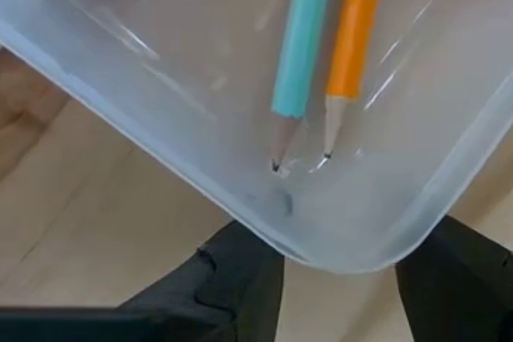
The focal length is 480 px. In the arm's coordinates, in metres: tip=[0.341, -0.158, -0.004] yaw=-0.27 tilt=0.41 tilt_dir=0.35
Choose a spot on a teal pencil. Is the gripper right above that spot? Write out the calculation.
Teal pencil: pixel (301, 18)
Spot straight below the gripper: (330, 206)
Error right in the picture: about -0.009 m
Error up in the picture: about 0.045 m
Picture right, in the arm's axes = (cos(yaw), sin(yaw)) = (cos(-0.27), sin(-0.27)) = (0.964, -0.267)
Picture up, in the arm's axes = (-sin(yaw), cos(yaw)) = (0.267, 0.964)
Move = error right * picture right + error up * picture up = -0.009 * (0.964, -0.267) + 0.045 * (0.267, 0.964) = (0.003, 0.046) m
Goal = tip + move = (0.341, -0.158) + (0.003, 0.046) = (0.344, -0.112) m
Length of the move = sqrt(0.003^2 + 0.046^2) = 0.046 m
Lined up (within 0.02 m)? 0.046 >= 0.02, so no
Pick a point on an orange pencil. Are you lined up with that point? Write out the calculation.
Orange pencil: pixel (349, 90)
Spot straight below the gripper: (330, 206)
Error right in the picture: about 0.002 m
Error up in the picture: about 0.029 m
Picture right, in the arm's axes = (cos(yaw), sin(yaw)) = (cos(-0.27), sin(-0.27)) = (0.964, -0.267)
Picture up, in the arm's axes = (-sin(yaw), cos(yaw)) = (0.267, 0.964)
Move = error right * picture right + error up * picture up = 0.002 * (0.964, -0.267) + 0.029 * (0.267, 0.964) = (0.010, 0.027) m
Goal = tip + move = (0.341, -0.158) + (0.010, 0.027) = (0.351, -0.131) m
Length of the move = sqrt(0.010^2 + 0.027^2) = 0.029 m
Lined up (within 0.02 m)? 0.029 >= 0.02, so no
